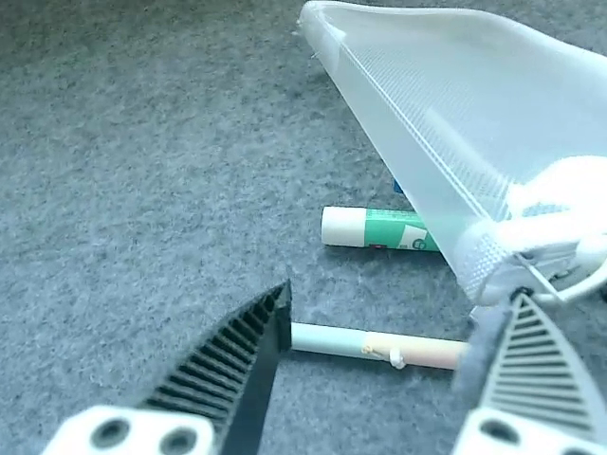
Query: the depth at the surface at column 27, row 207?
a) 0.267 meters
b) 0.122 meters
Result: a) 0.267 meters
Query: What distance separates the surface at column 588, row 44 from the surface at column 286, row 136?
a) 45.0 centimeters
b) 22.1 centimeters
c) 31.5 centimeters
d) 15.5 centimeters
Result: b) 22.1 centimeters
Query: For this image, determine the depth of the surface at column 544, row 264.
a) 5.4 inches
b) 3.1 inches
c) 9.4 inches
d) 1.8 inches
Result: a) 5.4 inches
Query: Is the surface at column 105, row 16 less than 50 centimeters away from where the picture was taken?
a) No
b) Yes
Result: b) Yes
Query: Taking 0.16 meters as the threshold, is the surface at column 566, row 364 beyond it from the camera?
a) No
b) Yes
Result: a) No
